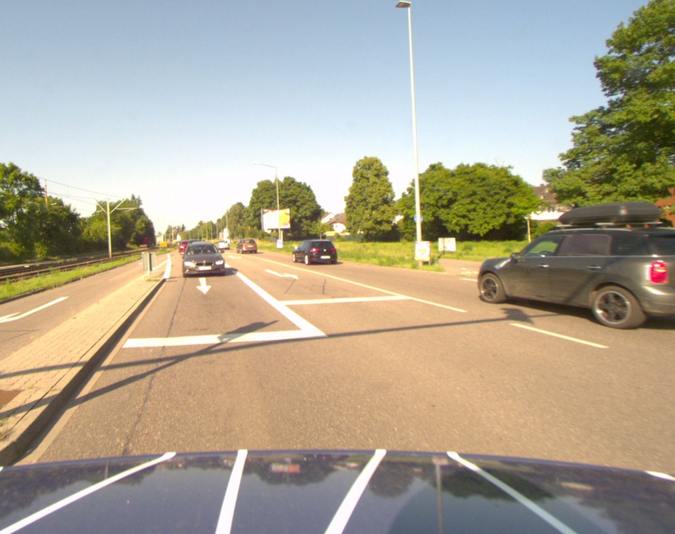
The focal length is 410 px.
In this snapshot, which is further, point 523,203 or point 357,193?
point 357,193

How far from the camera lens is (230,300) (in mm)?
10746

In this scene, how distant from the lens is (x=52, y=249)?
161ft

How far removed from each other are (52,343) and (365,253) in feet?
75.4

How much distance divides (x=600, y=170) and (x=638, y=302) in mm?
41227

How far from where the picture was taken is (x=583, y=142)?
4467cm

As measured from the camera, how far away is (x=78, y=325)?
6909mm

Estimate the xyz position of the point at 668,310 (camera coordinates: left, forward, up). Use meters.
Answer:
(-4.32, 6.87, -0.56)

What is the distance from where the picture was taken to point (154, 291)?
1170 cm

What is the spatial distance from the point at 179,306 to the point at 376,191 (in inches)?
2478

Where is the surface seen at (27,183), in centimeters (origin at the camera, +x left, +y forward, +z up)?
(3576, 3981, 956)

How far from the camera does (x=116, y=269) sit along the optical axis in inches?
958

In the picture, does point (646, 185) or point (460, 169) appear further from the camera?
point (460, 169)

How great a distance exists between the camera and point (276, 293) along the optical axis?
11.9 metres

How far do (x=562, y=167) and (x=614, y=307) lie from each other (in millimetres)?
44371

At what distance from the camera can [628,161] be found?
130 feet

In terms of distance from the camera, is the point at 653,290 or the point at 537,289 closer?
the point at 653,290

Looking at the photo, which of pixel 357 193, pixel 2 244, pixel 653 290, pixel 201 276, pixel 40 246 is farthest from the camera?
pixel 357 193

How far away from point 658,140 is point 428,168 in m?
25.3

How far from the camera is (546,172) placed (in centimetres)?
4792

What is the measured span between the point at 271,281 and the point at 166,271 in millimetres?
9331

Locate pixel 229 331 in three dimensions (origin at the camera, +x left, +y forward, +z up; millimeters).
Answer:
(2041, 7264, -1183)

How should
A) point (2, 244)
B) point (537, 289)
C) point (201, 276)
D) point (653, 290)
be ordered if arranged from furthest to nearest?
point (2, 244)
point (201, 276)
point (537, 289)
point (653, 290)
